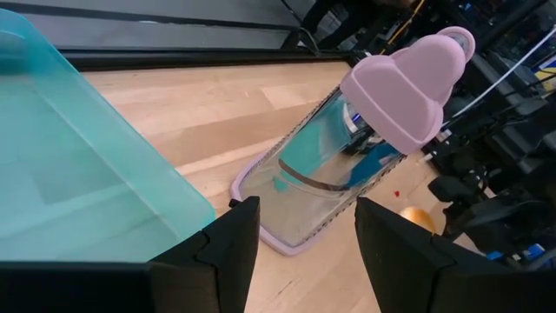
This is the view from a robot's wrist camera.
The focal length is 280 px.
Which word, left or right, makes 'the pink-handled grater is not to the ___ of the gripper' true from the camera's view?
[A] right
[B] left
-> [B] left
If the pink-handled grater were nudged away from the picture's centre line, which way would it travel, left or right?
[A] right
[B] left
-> [A] right
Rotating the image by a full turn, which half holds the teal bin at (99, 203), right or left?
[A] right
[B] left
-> [B] left
